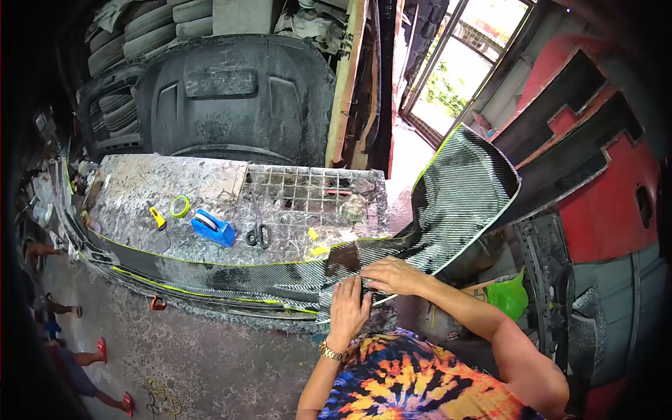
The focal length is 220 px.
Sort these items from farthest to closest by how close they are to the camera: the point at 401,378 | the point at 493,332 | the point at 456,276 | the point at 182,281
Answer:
the point at 456,276 → the point at 182,281 → the point at 493,332 → the point at 401,378

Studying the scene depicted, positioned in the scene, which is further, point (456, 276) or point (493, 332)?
point (456, 276)

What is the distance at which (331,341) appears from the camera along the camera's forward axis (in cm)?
40.0

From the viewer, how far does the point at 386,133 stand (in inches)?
61.24

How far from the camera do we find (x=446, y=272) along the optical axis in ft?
5.28

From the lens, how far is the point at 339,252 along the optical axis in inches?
20.89

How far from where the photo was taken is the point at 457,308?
36.1cm

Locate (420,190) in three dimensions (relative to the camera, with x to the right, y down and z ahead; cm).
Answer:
(18.8, -4.5, 52.5)

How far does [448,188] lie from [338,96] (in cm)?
98.9

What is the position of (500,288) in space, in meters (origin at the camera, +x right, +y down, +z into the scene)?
(0.893, 0.458, 0.946)

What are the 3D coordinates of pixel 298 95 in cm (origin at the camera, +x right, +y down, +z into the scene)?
(-31.0, -74.4, 124.2)

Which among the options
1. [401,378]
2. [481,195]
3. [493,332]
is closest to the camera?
[401,378]

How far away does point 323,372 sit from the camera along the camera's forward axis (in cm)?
36.4

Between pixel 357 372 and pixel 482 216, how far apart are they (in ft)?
1.52

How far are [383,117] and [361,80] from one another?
1.124 feet

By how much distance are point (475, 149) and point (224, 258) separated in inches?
32.55

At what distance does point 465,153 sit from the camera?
47.0 cm

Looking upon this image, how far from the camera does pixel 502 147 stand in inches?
40.44

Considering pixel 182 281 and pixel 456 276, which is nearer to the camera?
pixel 182 281

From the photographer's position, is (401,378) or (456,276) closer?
(401,378)

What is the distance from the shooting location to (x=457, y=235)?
477mm

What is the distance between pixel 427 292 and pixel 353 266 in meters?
0.20

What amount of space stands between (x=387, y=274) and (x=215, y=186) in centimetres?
71.9
